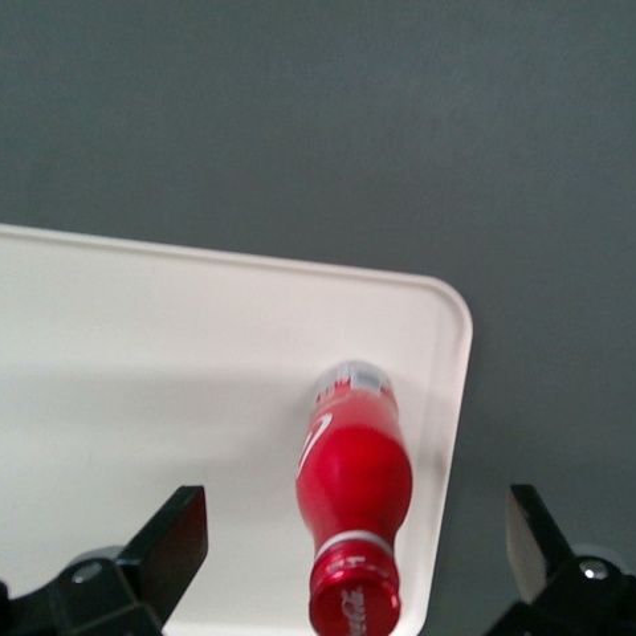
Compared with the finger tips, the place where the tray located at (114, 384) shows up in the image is higher.
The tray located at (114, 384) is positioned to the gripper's left.
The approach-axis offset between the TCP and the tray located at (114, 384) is 5.6 inches.
